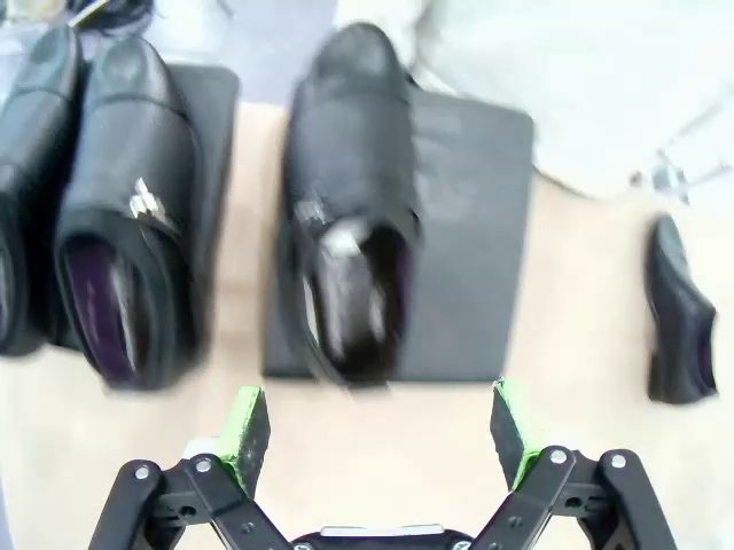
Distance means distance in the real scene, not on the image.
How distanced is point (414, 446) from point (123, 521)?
1.156ft

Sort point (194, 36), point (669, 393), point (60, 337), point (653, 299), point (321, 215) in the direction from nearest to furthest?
point (321, 215) → point (60, 337) → point (669, 393) → point (653, 299) → point (194, 36)

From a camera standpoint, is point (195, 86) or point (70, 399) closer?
point (195, 86)

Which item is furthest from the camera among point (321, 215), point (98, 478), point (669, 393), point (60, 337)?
point (669, 393)

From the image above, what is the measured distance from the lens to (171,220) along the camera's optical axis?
0.234m

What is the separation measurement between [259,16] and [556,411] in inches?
66.39

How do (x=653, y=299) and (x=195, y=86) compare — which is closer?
(x=195, y=86)

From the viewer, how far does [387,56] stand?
0.275 metres

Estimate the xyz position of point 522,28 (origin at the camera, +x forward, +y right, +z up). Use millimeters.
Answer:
(312, 143, 231)

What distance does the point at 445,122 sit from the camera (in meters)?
0.311

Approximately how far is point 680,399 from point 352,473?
0.409m

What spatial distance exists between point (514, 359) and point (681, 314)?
0.236 metres

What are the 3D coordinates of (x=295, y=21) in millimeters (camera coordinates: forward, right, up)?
(1419, -285, 1037)

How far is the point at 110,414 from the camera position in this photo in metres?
0.337

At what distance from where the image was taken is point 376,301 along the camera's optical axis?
0.244 m

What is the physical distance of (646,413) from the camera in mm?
446

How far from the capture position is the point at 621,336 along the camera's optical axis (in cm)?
45.1

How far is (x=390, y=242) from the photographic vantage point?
0.230 metres

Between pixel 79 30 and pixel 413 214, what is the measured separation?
1909mm

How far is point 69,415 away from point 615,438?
0.628 meters

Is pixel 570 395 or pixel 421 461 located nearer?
pixel 421 461

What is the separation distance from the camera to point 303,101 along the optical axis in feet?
0.916

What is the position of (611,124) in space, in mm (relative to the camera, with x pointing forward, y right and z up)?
(367, 263, 167)
